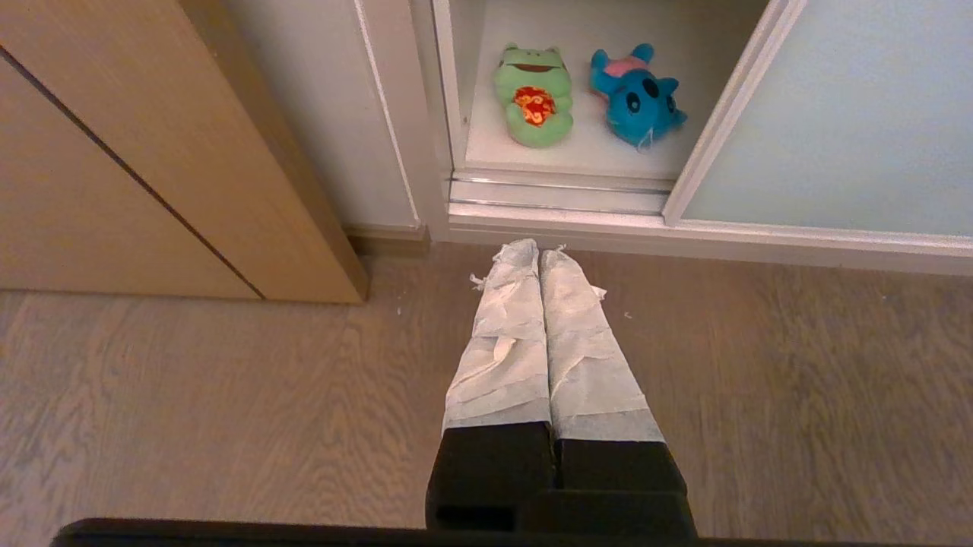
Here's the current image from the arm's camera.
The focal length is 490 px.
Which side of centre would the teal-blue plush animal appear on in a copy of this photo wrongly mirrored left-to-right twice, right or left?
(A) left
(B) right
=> (B) right
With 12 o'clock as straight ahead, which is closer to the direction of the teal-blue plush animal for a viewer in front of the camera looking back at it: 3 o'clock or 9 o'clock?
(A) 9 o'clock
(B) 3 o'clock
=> (A) 9 o'clock
